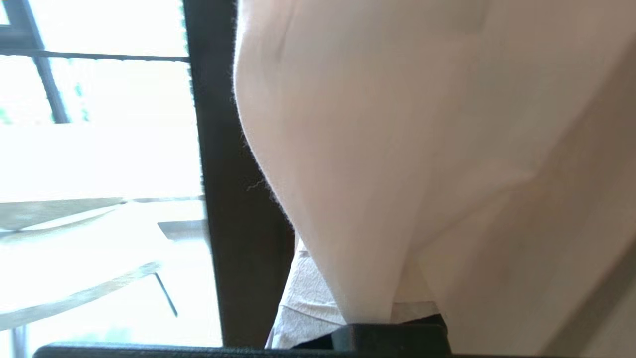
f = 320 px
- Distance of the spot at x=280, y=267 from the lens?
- 42.9 cm.
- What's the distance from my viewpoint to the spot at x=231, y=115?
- 31.4 cm.
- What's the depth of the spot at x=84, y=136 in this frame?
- 148.3 cm.
